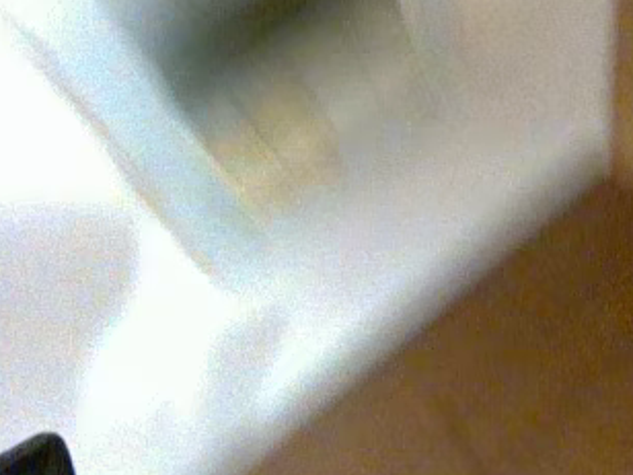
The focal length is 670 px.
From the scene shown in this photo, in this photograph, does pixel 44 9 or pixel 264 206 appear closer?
pixel 44 9

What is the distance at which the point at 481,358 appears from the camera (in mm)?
339

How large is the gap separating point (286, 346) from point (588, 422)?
0.152m

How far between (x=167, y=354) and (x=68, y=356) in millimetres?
44

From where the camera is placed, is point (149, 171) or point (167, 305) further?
point (167, 305)

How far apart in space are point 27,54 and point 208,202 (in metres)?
0.085

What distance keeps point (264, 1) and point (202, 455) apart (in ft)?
0.765

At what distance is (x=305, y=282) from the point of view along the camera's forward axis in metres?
0.323

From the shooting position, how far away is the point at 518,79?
1.049 feet

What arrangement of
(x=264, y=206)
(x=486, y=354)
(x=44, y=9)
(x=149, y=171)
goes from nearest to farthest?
1. (x=44, y=9)
2. (x=149, y=171)
3. (x=264, y=206)
4. (x=486, y=354)

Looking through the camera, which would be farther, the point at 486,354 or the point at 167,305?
the point at 486,354

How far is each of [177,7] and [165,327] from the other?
134 millimetres

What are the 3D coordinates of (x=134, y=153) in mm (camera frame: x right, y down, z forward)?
(-58, -28, 225)

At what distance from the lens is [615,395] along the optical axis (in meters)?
0.308

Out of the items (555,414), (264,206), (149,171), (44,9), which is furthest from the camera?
(555,414)

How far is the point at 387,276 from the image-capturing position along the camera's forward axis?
36.0cm

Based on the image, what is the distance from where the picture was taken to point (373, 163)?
0.981ft

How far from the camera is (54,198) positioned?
0.720ft

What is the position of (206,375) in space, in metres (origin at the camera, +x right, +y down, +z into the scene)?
(-0.050, 0.064, 0.319)

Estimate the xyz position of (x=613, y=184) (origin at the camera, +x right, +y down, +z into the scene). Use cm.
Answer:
(17.7, -3.2, 37.9)

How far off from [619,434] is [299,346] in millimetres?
163

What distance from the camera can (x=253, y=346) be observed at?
0.328 m

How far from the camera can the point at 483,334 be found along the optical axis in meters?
0.346
